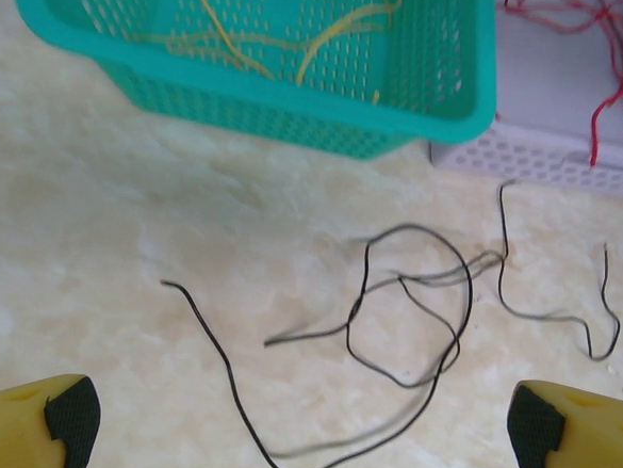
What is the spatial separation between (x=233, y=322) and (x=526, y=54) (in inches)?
15.06

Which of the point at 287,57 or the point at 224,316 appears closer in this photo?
the point at 224,316

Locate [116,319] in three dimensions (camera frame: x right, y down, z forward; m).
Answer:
(-0.124, 0.054, 0.261)

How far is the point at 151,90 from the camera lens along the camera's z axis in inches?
10.23

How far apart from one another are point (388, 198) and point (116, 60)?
0.698 feet

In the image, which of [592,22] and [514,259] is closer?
[514,259]

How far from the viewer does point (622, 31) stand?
0.46m

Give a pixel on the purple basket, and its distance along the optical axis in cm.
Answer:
[541, 162], 32.7 cm

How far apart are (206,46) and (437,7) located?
0.588ft

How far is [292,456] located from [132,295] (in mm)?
145

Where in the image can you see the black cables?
(470,295)

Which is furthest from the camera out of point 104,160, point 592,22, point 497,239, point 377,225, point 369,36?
point 592,22

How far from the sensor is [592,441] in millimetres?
69

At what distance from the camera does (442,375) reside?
0.30 metres

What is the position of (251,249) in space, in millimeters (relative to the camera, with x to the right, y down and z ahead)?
(-42, 11, 296)

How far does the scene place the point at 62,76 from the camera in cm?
30.3

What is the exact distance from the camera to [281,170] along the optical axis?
32.1 cm

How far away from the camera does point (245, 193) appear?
12.14 inches

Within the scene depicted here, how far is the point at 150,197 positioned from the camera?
0.954 ft
